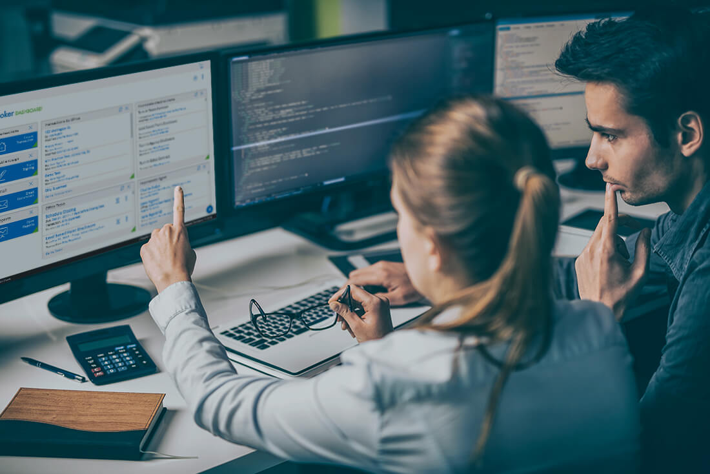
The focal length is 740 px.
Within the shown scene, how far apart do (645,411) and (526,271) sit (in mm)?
492

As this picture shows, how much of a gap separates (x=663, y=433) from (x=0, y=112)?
1.10 metres

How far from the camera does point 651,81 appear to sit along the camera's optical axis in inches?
49.5

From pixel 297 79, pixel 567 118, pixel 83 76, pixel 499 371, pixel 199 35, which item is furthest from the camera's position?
pixel 199 35

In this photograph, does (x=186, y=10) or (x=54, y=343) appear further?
(x=186, y=10)

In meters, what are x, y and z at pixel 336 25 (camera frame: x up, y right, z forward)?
(0.92, -0.08, 3.21)

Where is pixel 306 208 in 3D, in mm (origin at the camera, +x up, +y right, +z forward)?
(73, -124, 1884)

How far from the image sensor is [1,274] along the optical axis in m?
1.21

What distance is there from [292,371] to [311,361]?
0.05 m

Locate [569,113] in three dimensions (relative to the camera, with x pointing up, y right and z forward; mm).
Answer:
(326, 569, 1958)

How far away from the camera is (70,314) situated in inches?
54.3

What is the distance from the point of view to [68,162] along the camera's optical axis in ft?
4.03

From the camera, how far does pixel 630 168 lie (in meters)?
1.32

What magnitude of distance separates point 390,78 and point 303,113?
0.83 feet

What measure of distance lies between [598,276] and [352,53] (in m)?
0.72

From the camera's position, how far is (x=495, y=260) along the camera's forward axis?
0.80 meters

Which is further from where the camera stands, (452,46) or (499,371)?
(452,46)

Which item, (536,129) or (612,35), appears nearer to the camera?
(536,129)

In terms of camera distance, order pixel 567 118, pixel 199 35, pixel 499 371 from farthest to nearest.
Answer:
1. pixel 199 35
2. pixel 567 118
3. pixel 499 371

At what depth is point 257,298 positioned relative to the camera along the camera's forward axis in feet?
4.82

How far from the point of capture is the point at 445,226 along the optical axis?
30.8 inches

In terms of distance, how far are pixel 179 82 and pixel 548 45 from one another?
3.29ft

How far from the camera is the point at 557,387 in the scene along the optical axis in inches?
31.5
